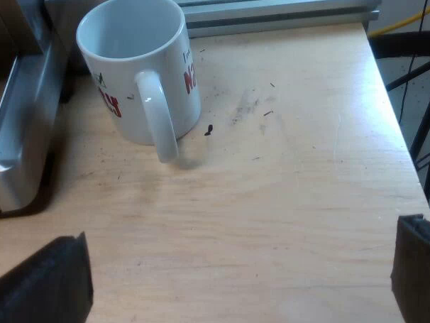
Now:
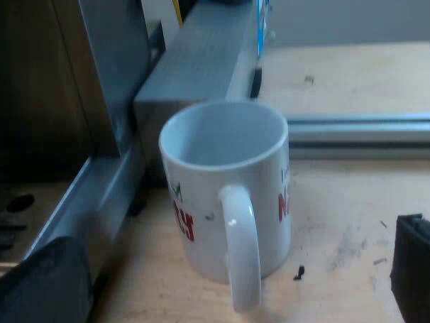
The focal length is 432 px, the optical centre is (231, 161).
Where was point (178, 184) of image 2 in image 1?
[100, 74]
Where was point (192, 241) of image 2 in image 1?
[120, 117]
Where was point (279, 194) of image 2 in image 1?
[184, 73]
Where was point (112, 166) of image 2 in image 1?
[38, 62]
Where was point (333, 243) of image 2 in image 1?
[234, 105]
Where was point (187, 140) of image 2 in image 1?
[101, 33]
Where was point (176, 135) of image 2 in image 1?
[90, 31]
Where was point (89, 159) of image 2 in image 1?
[16, 59]
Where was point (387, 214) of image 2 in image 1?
[275, 76]
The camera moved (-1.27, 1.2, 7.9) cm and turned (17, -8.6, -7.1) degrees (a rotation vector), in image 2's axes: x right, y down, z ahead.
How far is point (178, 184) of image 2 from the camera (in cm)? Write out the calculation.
Same point in image 1: (100, 74)
Lens distortion: small
Without the rotation = (100, 74) rotated by (-17, 8.6, 7.1) degrees = (174, 193)
Parallax in y = 193 - 184 = 9 px, too small to triangulate
Depth: about 25.9 cm
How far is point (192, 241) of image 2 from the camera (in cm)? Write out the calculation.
Same point in image 1: (120, 117)
Lens distortion: small
Without the rotation = (120, 117) rotated by (-17, 8.6, 7.1) degrees = (185, 236)
Parallax in x = 185 - 192 = -7 px, too small to triangulate
Depth: about 28.5 cm
